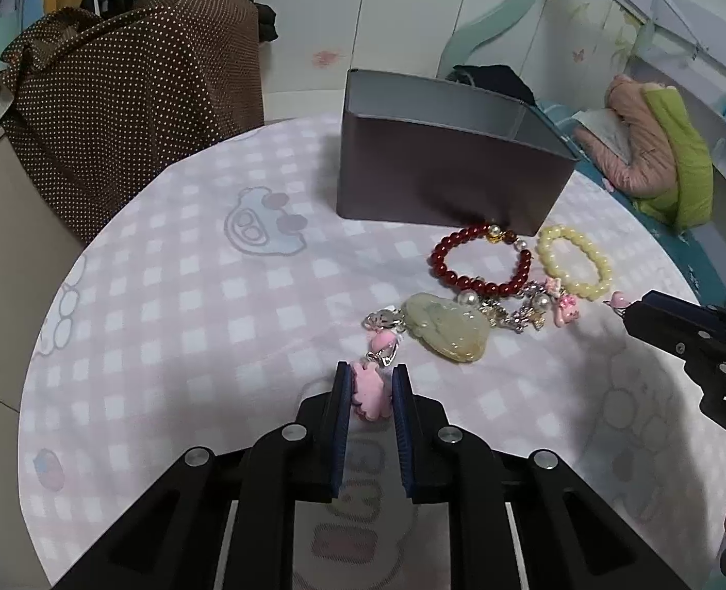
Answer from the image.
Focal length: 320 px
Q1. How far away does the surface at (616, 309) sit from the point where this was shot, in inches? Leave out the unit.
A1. 5.0

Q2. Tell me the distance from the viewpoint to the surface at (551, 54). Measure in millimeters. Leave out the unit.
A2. 970

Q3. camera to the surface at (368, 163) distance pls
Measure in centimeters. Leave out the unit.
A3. 15.5

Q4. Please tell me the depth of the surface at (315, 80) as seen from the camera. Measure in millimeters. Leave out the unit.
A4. 1048

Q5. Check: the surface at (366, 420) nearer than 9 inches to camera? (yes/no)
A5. Yes

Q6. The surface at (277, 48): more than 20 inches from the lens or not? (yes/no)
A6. Yes

